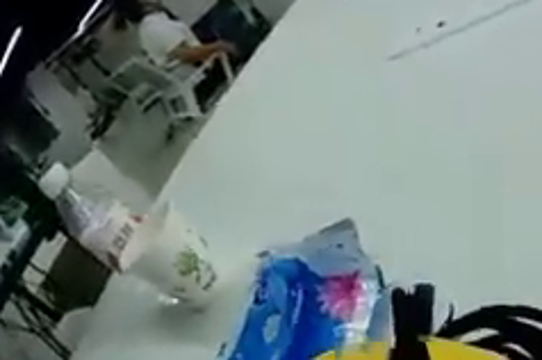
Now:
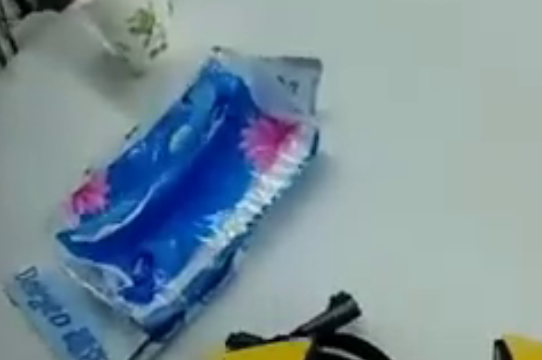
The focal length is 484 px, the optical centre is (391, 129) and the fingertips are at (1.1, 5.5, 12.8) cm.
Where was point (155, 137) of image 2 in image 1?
[246, 341]
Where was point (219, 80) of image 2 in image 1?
[282, 268]
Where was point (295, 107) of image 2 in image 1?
[351, 258]
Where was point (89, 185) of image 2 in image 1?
out of view
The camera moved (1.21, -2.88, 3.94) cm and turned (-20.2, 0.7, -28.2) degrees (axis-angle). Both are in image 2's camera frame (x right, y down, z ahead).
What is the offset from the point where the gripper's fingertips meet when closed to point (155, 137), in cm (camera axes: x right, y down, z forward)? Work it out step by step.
In image 1: (246, 341)
Lens distortion: too large to triangulate
Estimated depth ≈ 25.8 cm
Right of the camera ≈ -13.7 cm
Down from the camera ≈ 0.5 cm
From the fingertips = (right, down, depth) − fingertips = (-13.7, 0.5, 25.8) − (1.1, 5.5, 12.8) = (-14.8, -5.0, 13.0) cm
Would the fingertips close on that exact spot? no
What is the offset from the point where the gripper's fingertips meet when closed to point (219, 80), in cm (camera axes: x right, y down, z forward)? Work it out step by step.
In image 1: (282, 268)
Lens distortion: too large to triangulate
Estimated depth ≈ 23.9 cm
Right of the camera ≈ -8.9 cm
Down from the camera ≈ -2.5 cm
From the fingertips = (right, down, depth) − fingertips = (-8.9, -2.5, 23.9) − (1.1, 5.5, 12.8) = (-10.0, -8.0, 11.1) cm
Would the fingertips close on that exact spot? no
